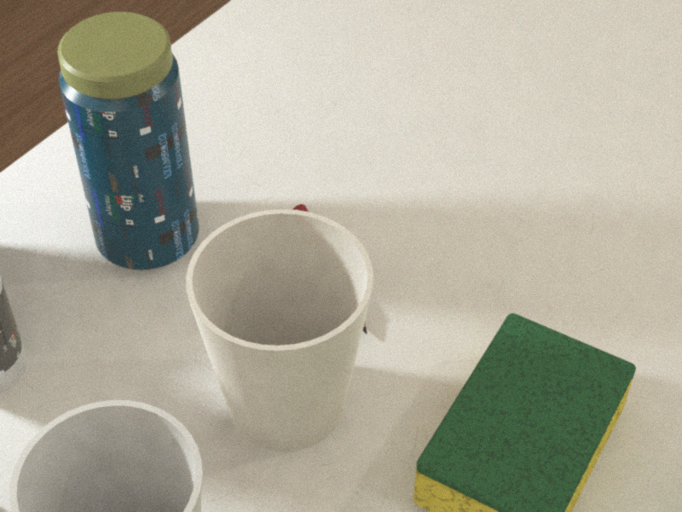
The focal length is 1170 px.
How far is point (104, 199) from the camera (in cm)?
66.7
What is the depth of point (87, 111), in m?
0.618
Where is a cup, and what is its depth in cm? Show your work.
Position in the image: (281, 304)
Edge pixels: (243, 435), (296, 210)
Apparent size = √((296 - 243)² + (435 - 210)²) = 231 px
True size ≈ 12.5 cm
Distance from the camera = focal length × true size / apparent size = 1170 × 12.5 / 231 = 63.3 cm
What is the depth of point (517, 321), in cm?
64.0
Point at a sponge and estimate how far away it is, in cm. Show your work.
Position in the image: (524, 425)
Edge pixels: (455, 399), (592, 468)
Apparent size = √((592 - 455)² + (468 - 399)²) = 153 px
True size ≈ 7.7 cm
Distance from the camera = focal length × true size / apparent size = 1170 × 7.7 / 153 = 58.9 cm
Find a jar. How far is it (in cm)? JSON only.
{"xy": [130, 138], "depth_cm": 62.9}
